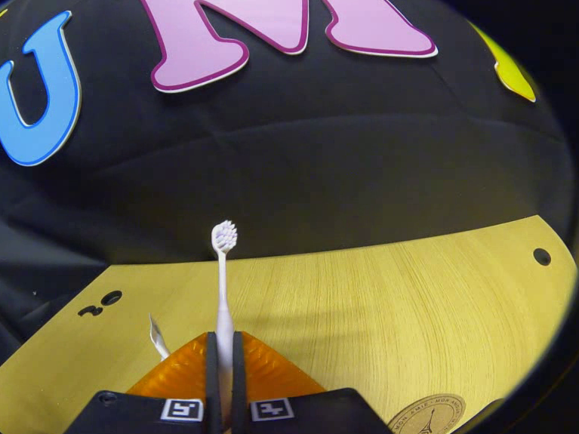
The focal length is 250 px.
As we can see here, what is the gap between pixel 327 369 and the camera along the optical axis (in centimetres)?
20.5

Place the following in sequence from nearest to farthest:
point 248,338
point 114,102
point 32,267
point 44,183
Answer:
point 248,338, point 114,102, point 44,183, point 32,267

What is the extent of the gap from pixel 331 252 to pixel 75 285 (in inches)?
25.67

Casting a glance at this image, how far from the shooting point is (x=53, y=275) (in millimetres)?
398

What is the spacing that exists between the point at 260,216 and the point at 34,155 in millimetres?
422

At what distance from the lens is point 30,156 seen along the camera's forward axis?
0.729ft

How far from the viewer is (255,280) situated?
14.94 inches

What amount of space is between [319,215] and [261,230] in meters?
0.099

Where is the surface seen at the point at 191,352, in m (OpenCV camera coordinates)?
(-0.046, 0.081, 0.100)

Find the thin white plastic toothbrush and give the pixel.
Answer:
[222,282]

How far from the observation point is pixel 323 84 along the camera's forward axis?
0.797 feet

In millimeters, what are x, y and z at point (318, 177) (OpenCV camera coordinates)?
(41, -59, 325)

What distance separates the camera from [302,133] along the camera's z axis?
283 mm

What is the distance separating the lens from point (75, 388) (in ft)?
0.470

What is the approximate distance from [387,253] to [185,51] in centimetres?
43.1

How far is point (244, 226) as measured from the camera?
0.385m

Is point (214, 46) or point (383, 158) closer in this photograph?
point (214, 46)

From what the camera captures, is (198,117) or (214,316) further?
(214,316)
